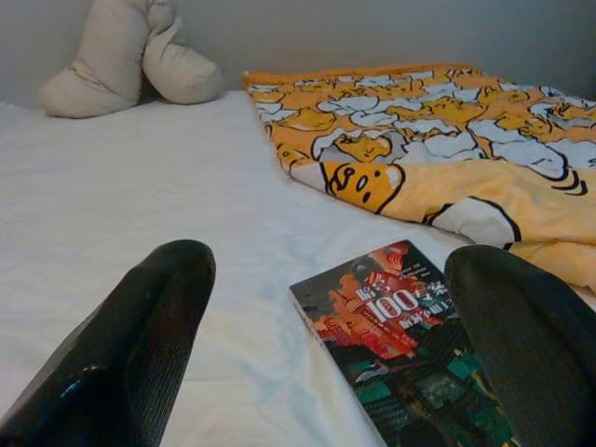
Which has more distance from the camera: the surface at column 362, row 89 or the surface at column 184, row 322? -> The surface at column 362, row 89, it's more distant.
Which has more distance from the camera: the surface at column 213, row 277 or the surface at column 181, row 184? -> The surface at column 181, row 184, it's more distant.
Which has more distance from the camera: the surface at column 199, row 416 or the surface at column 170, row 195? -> The surface at column 170, row 195, it's more distant.
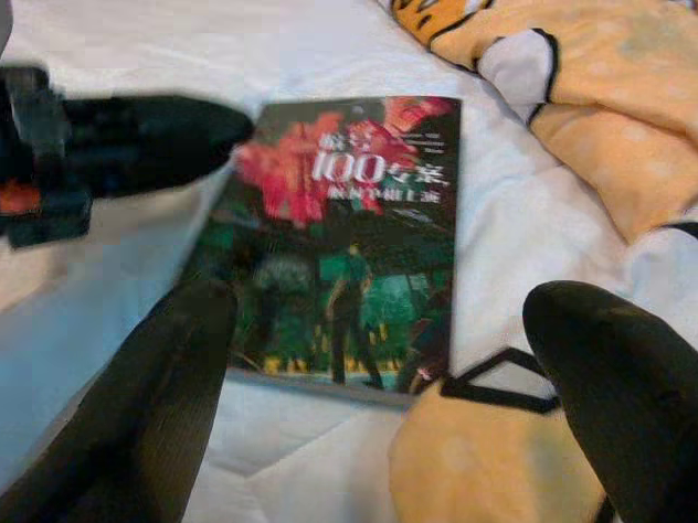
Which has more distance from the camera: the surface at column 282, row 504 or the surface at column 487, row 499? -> The surface at column 282, row 504, it's more distant.
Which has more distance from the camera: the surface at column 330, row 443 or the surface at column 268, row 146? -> The surface at column 268, row 146, it's more distant.
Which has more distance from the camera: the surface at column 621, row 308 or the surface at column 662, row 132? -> The surface at column 662, row 132, it's more distant.
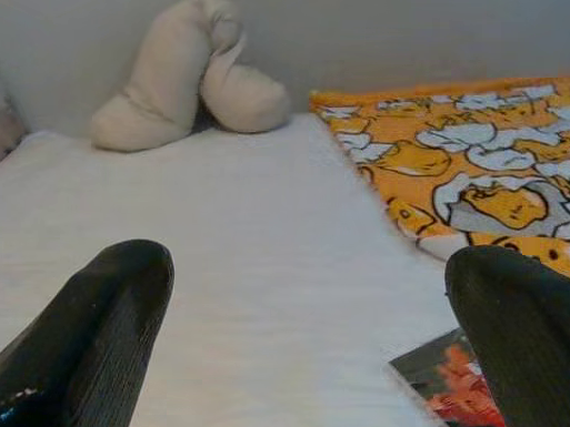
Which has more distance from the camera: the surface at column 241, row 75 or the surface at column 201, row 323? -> The surface at column 241, row 75, it's more distant.
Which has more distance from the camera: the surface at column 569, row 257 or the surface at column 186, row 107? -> The surface at column 186, row 107, it's more distant.
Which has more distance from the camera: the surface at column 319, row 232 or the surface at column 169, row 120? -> The surface at column 169, row 120, it's more distant.
